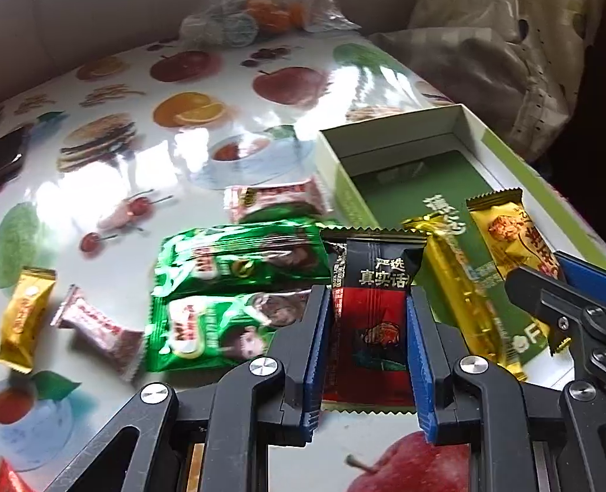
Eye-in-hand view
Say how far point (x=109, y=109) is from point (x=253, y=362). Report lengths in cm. around 38.0 centimetres
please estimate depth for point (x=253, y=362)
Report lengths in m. around 0.087 metres
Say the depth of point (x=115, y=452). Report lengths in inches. around 2.3 inches
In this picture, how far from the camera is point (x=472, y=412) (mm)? around 67 millimetres
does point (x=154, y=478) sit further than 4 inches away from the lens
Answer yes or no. no
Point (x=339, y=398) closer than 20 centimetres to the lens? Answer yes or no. yes
